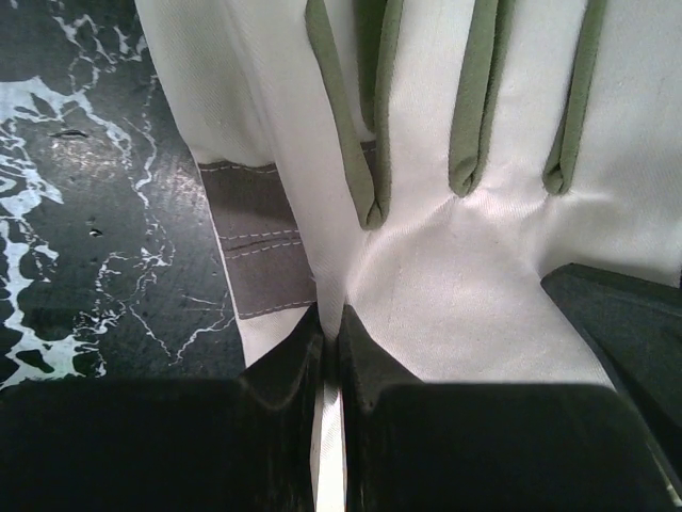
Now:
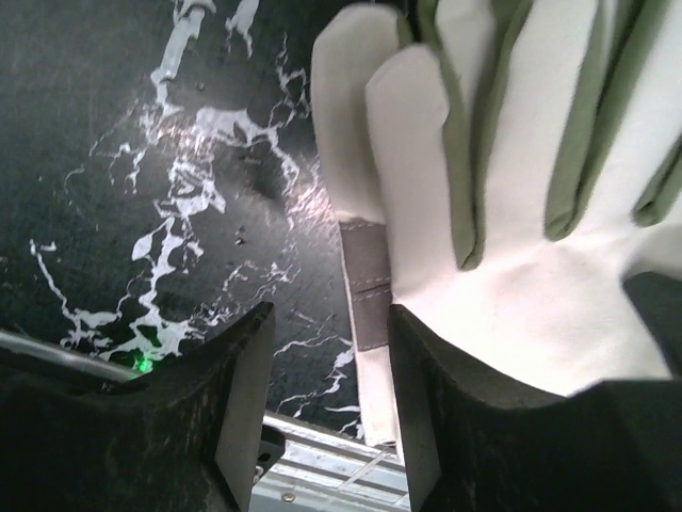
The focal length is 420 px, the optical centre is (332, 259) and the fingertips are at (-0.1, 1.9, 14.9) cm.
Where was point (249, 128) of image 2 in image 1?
[52, 97]
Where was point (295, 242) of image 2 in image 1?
[158, 219]
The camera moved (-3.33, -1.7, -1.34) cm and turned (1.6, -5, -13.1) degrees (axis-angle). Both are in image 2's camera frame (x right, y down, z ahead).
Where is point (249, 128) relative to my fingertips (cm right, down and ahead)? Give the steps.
In image 1: (52, 97)
Lens distortion: small
With the camera's turn undone = (52, 97) rotated by (-1.6, 5, 13.1) degrees = (144, 66)
Disparity in x = 144 - 249 = -105 px
Pixels from centre = 144 - 332 = -188 px
Depth = (focal length · move right - pixels from centre · move ahead) / disparity = (420 · (-3.33) - (-188) · (-1.34)) / (-105) = (-1398.6 - 251.92) / (-105) = -1650.52 / (-105) = 15.7 cm
Right of the camera = (x - centre x) · depth / focal length = (249 - 332) · 15.7 / 420 = -3.1 cm
Down from the camera = (y - centre y) · depth / focal length = (128 - 259) · 15.7 / 420 = -4.9 cm
From the fingertips = (right, down, depth) - fingertips = (-3.1, -4.9, 15.7) - (-0.1, 1.9, 14.9) = (-3.0, -6.8, 0.8) cm
If I closed now, would that point be between the fingertips? no
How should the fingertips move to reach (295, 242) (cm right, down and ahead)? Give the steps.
In image 1: (158, 219)
Lens distortion: small
With the camera's turn undone = (158, 219) rotated by (-1.6, 5, 13.1) degrees = (211, 199)
Disparity in x = 211 - 295 = -84 px
Pixels from centre = 211 - 332 = -121 px
Depth = (focal length · move right - pixels from centre · move ahead) / disparity = (420 · (-3.33) - (-121) · (-1.34)) / (-84) = (-1398.6 - 162.14) / (-84) = -1560.74 / (-84) = 18.6 cm
Right of the camera = (x - centre x) · depth / focal length = (295 - 332) · 18.6 / 420 = -1.6 cm
Down from the camera = (y - centre y) · depth / focal length = (242 - 259) · 18.6 / 420 = -0.8 cm
From the fingertips = (right, down, depth) - fingertips = (-1.6, -0.8, 18.6) - (-0.1, 1.9, 14.9) = (-1.5, -2.7, 3.7) cm
If I closed now, would that point be between the fingertips? no
